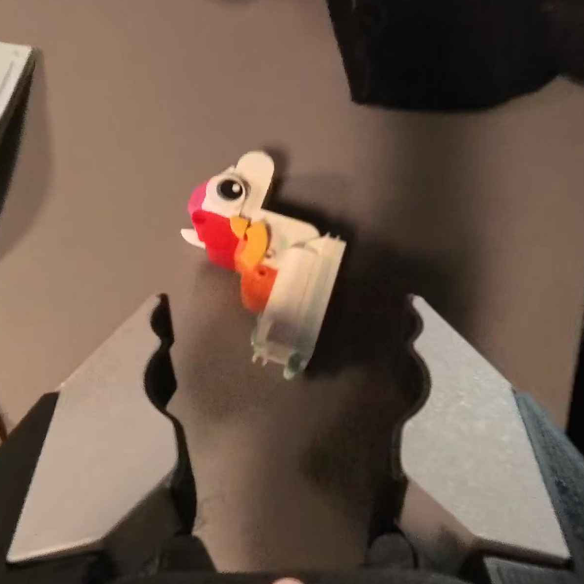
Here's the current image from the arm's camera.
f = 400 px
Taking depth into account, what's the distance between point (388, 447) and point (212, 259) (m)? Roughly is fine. My estimate is 0.11 meters.
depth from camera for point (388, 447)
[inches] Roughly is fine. Estimated at 7 inches.
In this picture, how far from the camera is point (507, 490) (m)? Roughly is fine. Looks like 0.06 meters.
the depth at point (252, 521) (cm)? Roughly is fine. Looks like 15 centimeters.
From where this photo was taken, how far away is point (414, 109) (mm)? Roughly 233 millimeters.
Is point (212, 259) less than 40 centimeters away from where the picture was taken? Yes
